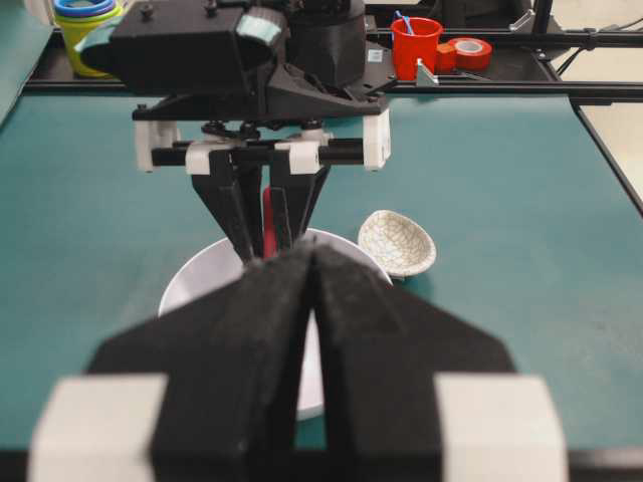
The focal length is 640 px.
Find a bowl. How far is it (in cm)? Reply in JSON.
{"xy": [195, 281], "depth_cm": 44.3}
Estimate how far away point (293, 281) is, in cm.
8.9
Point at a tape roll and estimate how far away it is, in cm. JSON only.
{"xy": [470, 51], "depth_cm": 76.9}
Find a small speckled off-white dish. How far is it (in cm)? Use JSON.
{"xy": [399, 242], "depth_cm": 50.8}
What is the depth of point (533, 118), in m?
0.676
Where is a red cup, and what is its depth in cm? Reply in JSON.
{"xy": [415, 44], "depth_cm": 73.1}
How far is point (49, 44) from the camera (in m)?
0.798
